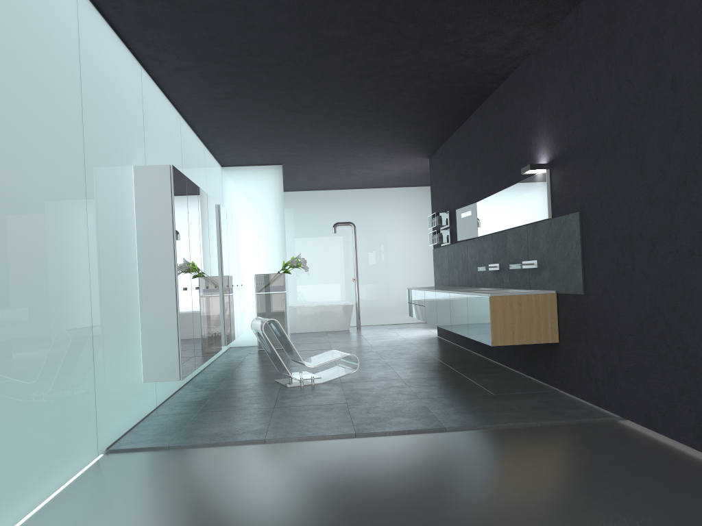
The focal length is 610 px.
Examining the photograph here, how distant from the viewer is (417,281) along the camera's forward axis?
1679 cm

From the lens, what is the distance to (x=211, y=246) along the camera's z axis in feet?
27.7

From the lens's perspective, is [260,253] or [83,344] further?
[260,253]

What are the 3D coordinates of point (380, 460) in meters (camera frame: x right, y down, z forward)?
(0.22, 1.35, 4.43)

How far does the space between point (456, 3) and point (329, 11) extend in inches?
45.8

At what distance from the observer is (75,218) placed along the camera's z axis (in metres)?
4.61

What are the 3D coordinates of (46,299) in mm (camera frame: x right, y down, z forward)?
(-2023, 155, 4035)

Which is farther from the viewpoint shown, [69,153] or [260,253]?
[260,253]

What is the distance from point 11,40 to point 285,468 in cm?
331

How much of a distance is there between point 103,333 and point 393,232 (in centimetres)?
1222

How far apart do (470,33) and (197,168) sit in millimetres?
5258

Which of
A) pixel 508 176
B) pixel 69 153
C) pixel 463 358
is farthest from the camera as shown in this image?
pixel 463 358

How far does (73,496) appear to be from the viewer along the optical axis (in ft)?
13.0

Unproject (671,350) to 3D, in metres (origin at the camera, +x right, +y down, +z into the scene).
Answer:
(2.36, 0.55, 4.48)

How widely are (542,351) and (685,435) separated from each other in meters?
2.68

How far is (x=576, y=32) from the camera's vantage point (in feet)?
19.0

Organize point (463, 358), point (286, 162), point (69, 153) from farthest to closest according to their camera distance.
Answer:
point (286, 162)
point (463, 358)
point (69, 153)

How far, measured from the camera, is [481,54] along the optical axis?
22.6 ft

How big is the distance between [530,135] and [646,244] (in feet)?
8.96

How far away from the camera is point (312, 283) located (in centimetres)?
1661

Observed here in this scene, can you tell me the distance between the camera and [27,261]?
3788mm

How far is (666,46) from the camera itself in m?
4.36

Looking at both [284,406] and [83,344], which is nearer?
[83,344]
